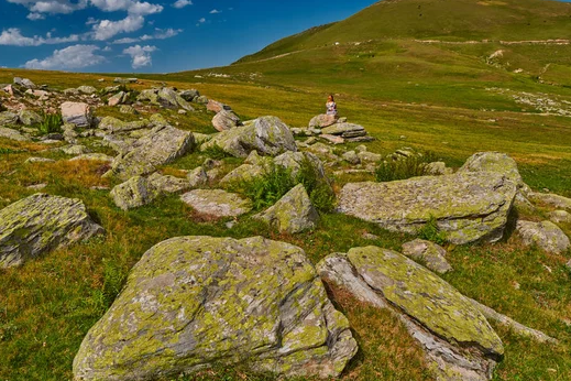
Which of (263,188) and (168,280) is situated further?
(263,188)

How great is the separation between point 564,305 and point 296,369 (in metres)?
12.7

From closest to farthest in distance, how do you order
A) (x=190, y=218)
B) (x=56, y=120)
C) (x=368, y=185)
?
(x=190, y=218), (x=368, y=185), (x=56, y=120)

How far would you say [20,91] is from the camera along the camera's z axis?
41989 mm

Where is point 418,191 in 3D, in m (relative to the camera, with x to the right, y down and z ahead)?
(7.47, 0.04, 18.48)

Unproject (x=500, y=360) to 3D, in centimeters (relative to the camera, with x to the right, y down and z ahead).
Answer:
(696, 553, 1062)

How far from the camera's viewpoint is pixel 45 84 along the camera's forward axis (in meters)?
55.7

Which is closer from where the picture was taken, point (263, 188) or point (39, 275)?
point (39, 275)

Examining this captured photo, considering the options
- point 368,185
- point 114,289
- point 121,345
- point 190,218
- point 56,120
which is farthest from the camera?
point 56,120

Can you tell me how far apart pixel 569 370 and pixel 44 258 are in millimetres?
17844

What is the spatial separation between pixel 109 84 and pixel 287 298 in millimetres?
72307

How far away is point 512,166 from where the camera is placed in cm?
2677

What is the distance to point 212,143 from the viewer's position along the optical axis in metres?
26.9

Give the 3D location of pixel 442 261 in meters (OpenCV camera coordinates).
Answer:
(7.23, 3.27, 15.09)

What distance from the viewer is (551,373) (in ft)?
34.3

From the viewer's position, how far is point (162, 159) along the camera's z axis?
78.8 ft

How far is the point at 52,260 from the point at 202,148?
1700cm

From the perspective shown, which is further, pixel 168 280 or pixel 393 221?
pixel 393 221

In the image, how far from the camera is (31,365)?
7740 mm

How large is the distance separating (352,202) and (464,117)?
71425mm

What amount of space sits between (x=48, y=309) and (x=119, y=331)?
303cm

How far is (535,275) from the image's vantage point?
15494 millimetres

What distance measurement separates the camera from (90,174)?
64.4ft
